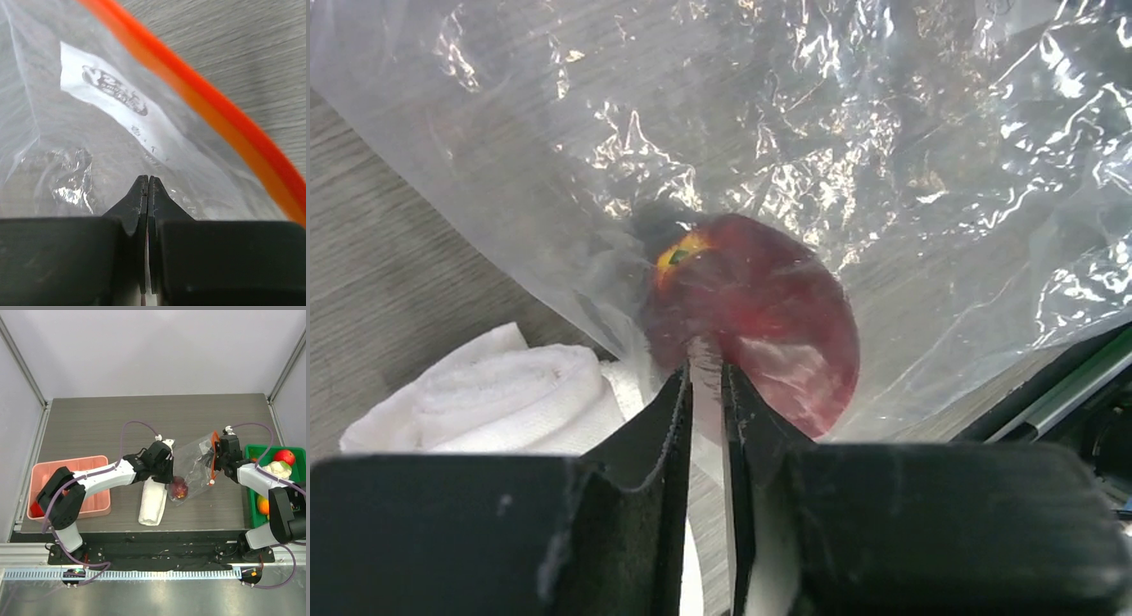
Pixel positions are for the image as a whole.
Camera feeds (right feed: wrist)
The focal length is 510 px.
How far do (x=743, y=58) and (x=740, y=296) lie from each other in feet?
0.361

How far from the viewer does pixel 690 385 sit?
130mm

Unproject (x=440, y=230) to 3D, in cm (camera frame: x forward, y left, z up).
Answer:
(17.5, 9.9, 2.8)

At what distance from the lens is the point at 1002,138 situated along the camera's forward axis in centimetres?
26.9

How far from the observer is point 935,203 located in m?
0.263

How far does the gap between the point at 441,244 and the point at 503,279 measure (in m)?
0.023

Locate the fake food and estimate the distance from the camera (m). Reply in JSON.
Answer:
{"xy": [758, 320], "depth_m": 0.155}

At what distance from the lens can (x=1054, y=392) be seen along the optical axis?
34.0 cm

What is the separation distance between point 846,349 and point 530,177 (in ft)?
0.421

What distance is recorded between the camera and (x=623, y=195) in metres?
0.199

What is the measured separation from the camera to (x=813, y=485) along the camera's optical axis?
34 millimetres

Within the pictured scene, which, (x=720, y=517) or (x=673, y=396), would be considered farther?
(x=720, y=517)

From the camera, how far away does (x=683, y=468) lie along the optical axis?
0.082m

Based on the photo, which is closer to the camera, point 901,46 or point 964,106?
point 901,46

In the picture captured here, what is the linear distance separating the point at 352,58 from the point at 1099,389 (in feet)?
1.474

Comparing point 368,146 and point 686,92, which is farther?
point 686,92

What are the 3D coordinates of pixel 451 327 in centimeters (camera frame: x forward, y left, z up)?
(18.4, 9.9, -0.6)

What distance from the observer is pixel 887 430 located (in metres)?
0.290
